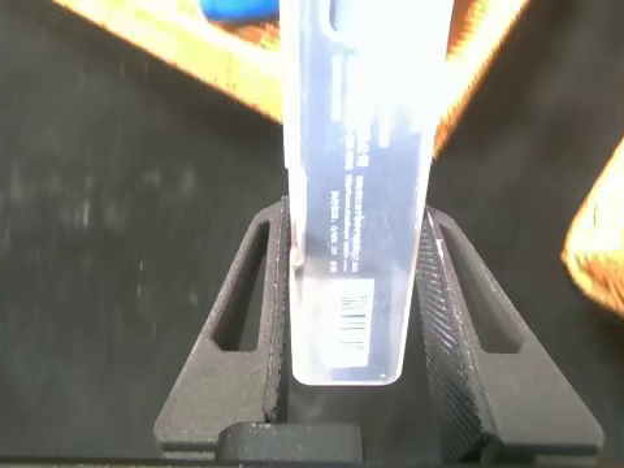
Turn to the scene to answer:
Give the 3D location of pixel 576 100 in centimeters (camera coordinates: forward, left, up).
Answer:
(23.8, -15.2, 7.6)

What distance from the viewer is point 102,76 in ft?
0.971

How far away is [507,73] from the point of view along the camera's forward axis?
0.248 metres

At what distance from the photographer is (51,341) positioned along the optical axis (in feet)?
0.846

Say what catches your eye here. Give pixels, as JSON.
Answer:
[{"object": "long clear plastic case", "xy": [355, 195]}]

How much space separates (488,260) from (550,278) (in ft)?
0.109

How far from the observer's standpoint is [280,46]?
0.258 metres

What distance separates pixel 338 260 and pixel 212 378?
5.0 centimetres

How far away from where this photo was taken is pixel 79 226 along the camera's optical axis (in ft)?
0.891

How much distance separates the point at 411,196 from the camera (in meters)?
0.106

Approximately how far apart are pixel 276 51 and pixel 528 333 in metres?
0.230

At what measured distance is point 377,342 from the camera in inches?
5.01

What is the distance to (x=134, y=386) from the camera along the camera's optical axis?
0.799ft

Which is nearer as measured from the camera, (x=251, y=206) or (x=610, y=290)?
(x=610, y=290)

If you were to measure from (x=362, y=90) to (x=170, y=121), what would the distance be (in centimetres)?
21.6

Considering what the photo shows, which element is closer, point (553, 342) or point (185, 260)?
point (553, 342)

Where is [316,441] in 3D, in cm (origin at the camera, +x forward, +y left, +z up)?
(6.0, -0.1, -3.0)

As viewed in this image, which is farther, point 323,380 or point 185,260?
point 185,260
